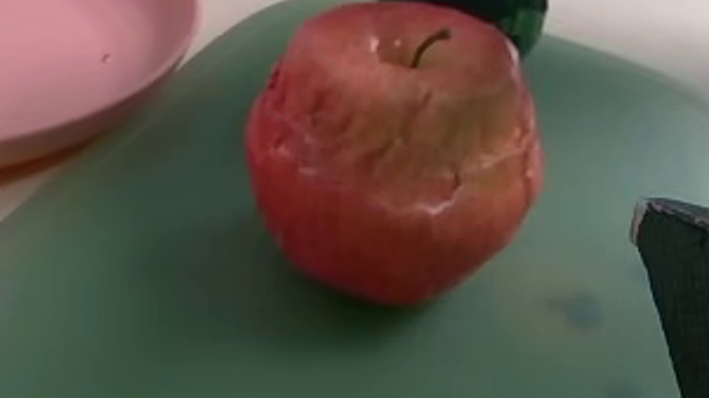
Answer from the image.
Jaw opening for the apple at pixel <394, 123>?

7.2 cm.

